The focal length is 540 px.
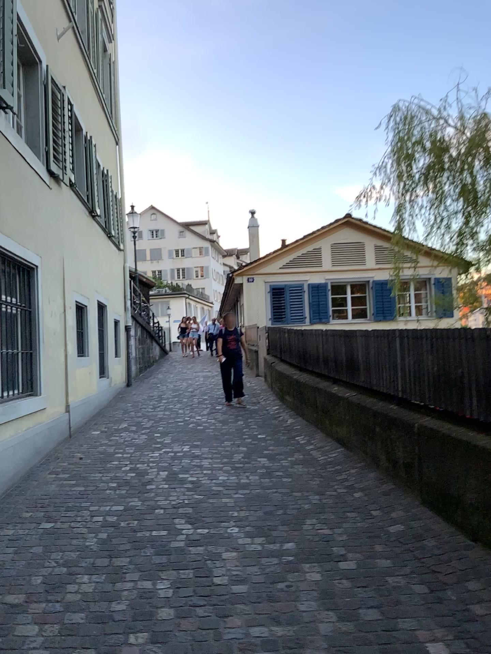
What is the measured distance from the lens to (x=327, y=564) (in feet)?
10.3

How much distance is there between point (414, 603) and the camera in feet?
8.94

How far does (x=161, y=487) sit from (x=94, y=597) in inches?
69.8

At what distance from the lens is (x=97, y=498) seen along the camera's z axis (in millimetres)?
4270

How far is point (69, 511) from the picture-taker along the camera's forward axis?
399cm

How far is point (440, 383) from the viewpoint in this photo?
3873 millimetres

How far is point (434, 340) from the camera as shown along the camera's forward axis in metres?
3.93

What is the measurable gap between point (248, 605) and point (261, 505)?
1.45 m

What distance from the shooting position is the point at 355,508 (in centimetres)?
407

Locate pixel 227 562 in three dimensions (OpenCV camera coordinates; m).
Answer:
(-0.10, 1.42, 3.18)

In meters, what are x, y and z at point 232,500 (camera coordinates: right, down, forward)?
(-0.09, 1.42, 4.27)

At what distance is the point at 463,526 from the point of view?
11.2 feet

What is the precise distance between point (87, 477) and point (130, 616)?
7.63 ft

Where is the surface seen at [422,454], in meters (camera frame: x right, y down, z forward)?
(1.31, 1.00, 4.03)

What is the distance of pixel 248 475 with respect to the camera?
16.3 ft
